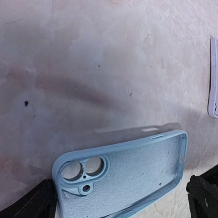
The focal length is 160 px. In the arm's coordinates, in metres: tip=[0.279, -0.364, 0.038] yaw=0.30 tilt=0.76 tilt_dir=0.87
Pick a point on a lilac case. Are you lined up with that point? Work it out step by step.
Lilac case: pixel (217, 77)
Where the gripper would land if lowered straight down: (97, 173)
Error right in the image ~ 0.253 m
Error up in the image ~ 0.093 m
Image right, in the arm's axes = (cos(yaw), sin(yaw)) = (cos(0.30), sin(0.30)) = (0.955, 0.296)
Image up, in the arm's axes = (-sin(yaw), cos(yaw)) = (-0.296, 0.955)
Move = error right * image right + error up * image up = 0.253 * (0.955, 0.296) + 0.093 * (-0.296, 0.955) = (0.214, 0.164) m
Target = tip + move = (0.279, -0.364) + (0.214, 0.164) = (0.493, -0.200) m
Distance to move = sqrt(0.214**2 + 0.164**2) = 0.270 m
Lined up (within 0.02 m)? 0.270 >= 0.02, so no
